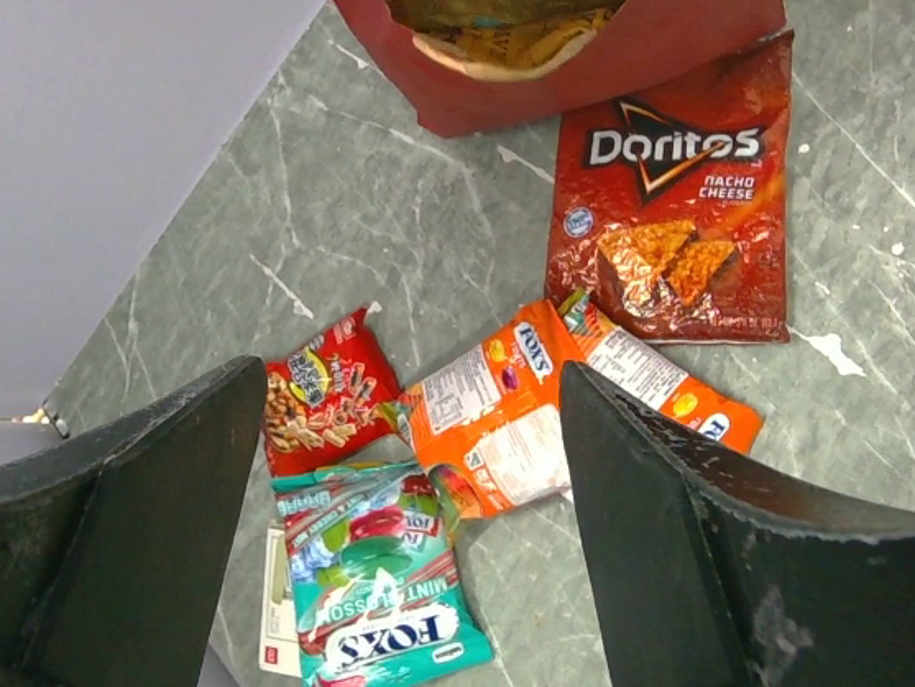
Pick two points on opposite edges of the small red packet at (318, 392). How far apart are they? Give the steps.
True size ≈ 9.9 cm
Endpoints: (297, 352), (352, 453)
Size in the image = √((352 - 297)² + (453 - 352)²) = 115 px
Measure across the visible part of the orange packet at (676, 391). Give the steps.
True size ≈ 16.0 cm
Endpoints: (561, 309), (751, 444)
Size in the image = √((751 - 561)² + (444 - 309)²) = 233 px
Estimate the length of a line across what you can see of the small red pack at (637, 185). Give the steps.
True size ≈ 16.6 cm
Endpoints: (555, 184), (784, 188)
Size in the image = √((784 - 555)² + (188 - 184)²) = 229 px
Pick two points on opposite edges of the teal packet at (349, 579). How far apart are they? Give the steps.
True size ≈ 12.1 cm
Endpoints: (292, 589), (454, 563)
Size in the image = √((454 - 292)² + (589 - 563)²) = 164 px
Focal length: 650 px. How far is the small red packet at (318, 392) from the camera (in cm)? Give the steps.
Distance = focal length × true size / size in the image = 650 × 9.9 / 115 = 56.0 cm
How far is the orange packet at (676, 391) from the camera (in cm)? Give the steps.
Distance = focal length × true size / size in the image = 650 × 16.0 / 233 = 44.6 cm
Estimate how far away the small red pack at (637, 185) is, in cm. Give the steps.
Distance = focal length × true size / size in the image = 650 × 16.6 / 229 = 47.1 cm
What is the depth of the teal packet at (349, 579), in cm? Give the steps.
Distance = focal length × true size / size in the image = 650 × 12.1 / 164 = 48.0 cm
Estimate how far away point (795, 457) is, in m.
0.431
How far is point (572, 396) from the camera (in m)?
0.137
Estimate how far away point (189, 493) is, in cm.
10.8
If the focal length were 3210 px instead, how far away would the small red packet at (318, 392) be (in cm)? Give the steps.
Distance = focal length × true size / size in the image = 3210 × 9.9 / 115 = 276.3 cm
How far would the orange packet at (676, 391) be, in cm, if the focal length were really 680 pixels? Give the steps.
Distance = focal length × true size / size in the image = 680 × 16.0 / 233 = 46.7 cm
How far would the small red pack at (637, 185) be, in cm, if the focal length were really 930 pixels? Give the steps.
Distance = focal length × true size / size in the image = 930 × 16.6 / 229 = 67.4 cm
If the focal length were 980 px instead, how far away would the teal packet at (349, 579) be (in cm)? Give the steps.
Distance = focal length × true size / size in the image = 980 × 12.1 / 164 = 72.3 cm
